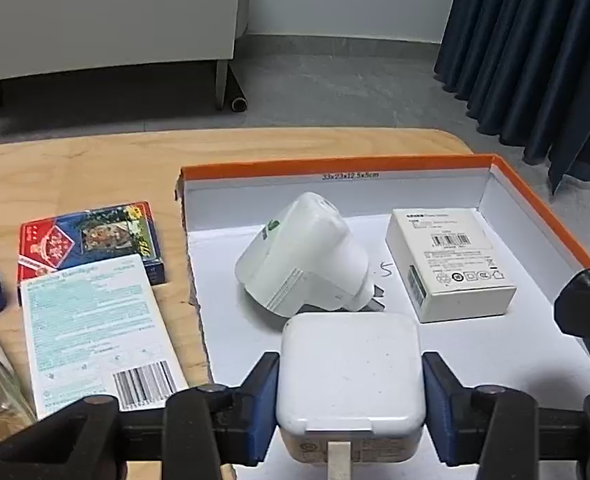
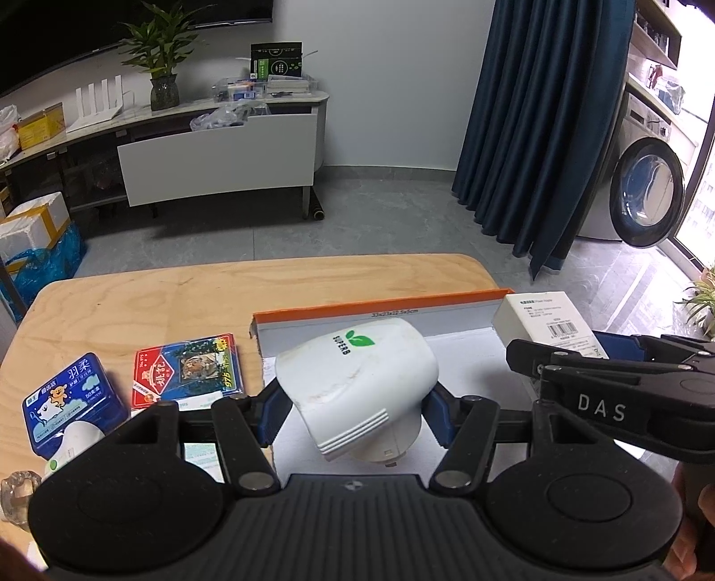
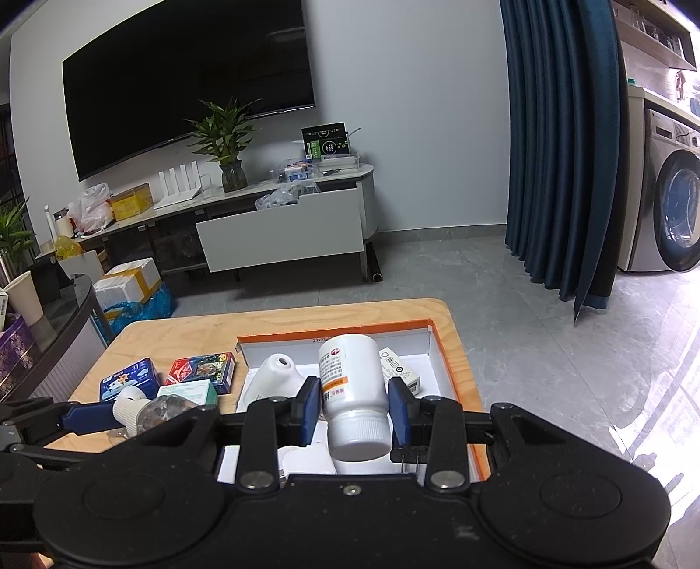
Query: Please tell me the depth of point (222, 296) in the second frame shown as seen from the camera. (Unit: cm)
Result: Point (222, 296) in the second frame shown has a depth from the camera of 32.0 cm.
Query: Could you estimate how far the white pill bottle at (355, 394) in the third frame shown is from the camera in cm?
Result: The white pill bottle at (355, 394) in the third frame shown is at a depth of 12.8 cm.
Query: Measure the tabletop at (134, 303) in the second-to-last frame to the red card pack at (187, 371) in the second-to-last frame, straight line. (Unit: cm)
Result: The red card pack at (187, 371) in the second-to-last frame lies at a distance from the tabletop at (134, 303) in the second-to-last frame of about 13.8 cm.
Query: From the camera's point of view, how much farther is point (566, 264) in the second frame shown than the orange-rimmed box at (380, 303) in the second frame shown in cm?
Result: Depth-wise, point (566, 264) in the second frame shown exceeds the orange-rimmed box at (380, 303) in the second frame shown by 95.9 cm.
